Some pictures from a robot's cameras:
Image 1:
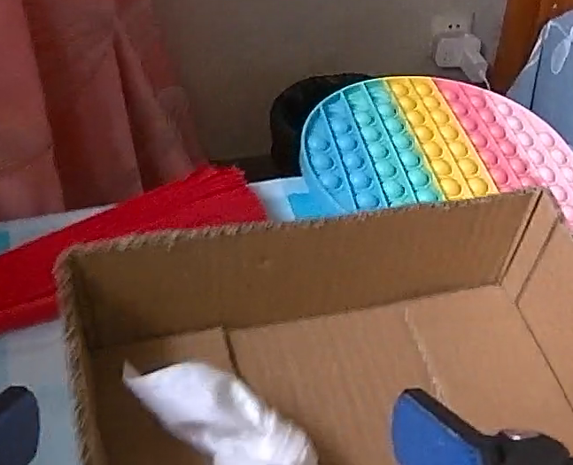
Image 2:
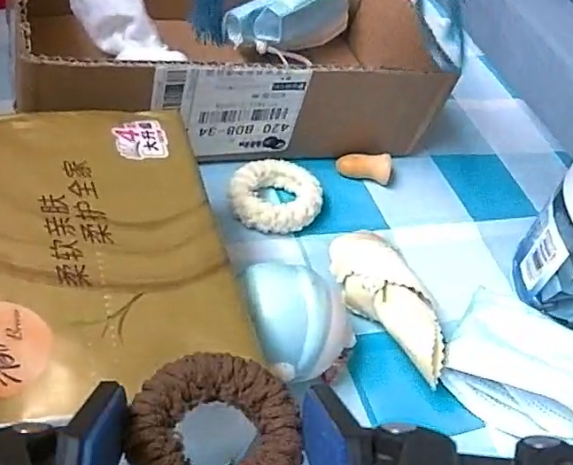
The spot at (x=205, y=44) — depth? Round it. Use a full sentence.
The camera sees the spot at (x=205, y=44) at a depth of 40cm.
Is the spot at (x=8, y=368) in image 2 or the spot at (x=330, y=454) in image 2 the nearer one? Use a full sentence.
Comparing the spot at (x=8, y=368) in image 2 and the spot at (x=330, y=454) in image 2, the smaller distance from the camera belongs to the spot at (x=330, y=454) in image 2.
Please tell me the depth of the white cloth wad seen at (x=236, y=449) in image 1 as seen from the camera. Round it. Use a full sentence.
The z-distance from the camera to the white cloth wad seen at (x=236, y=449) in image 1 is 24cm.
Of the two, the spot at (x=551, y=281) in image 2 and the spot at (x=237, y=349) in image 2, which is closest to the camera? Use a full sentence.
For the spot at (x=551, y=281) in image 2 versus the spot at (x=237, y=349) in image 2, closer to the camera is the spot at (x=237, y=349) in image 2.
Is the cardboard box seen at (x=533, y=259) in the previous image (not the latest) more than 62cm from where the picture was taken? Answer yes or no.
no
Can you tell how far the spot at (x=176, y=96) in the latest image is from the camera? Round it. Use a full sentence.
Along the camera's viewing axis, the spot at (x=176, y=96) in the latest image is 29cm out.
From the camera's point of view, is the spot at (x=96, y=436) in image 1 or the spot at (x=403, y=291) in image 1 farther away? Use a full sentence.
Of the spot at (x=403, y=291) in image 1 and the spot at (x=96, y=436) in image 1, the camera is farther from the spot at (x=403, y=291) in image 1.
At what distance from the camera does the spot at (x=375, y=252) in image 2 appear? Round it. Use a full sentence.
The distance from the camera to the spot at (x=375, y=252) in image 2 is 29cm.
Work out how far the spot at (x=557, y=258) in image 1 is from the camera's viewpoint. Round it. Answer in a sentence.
The distance from the camera to the spot at (x=557, y=258) in image 1 comes out to 30cm.
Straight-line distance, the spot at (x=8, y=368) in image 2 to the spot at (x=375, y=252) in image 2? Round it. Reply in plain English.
Straight-line distance, the spot at (x=8, y=368) in image 2 to the spot at (x=375, y=252) in image 2: 17cm.
